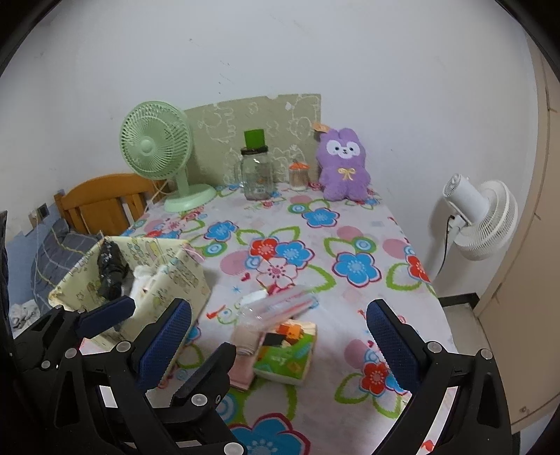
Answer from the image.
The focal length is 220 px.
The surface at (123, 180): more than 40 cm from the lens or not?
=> yes
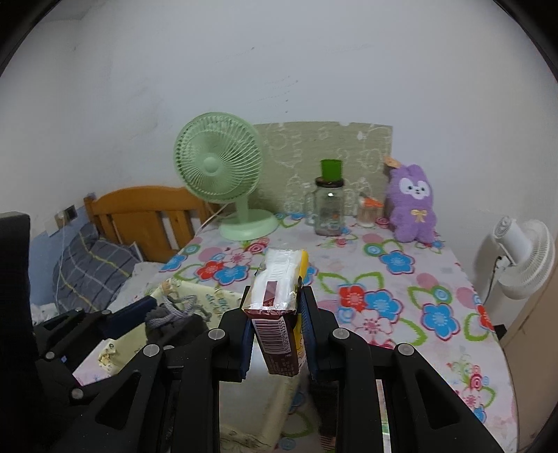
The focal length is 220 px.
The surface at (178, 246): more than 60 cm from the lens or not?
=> yes
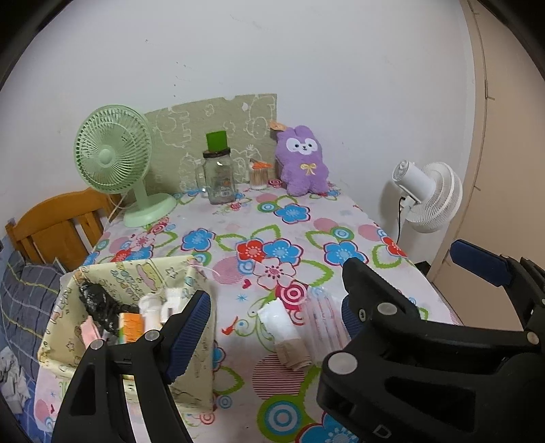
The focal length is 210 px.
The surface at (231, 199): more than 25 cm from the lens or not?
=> yes
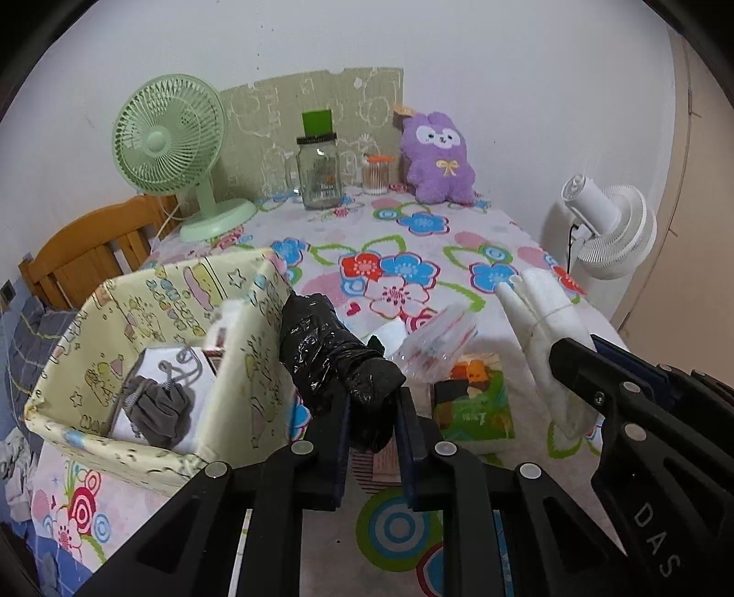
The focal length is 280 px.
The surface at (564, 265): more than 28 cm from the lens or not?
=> yes
